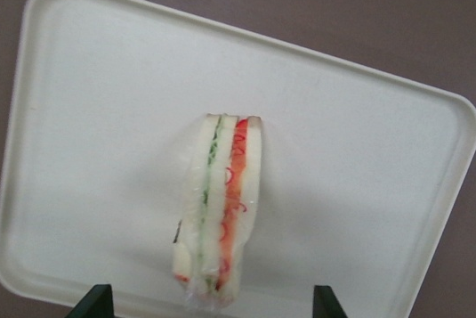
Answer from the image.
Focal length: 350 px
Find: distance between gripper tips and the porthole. Porthole not found.
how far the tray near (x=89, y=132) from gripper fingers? 19.3cm.
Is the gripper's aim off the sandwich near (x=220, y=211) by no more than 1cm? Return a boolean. False
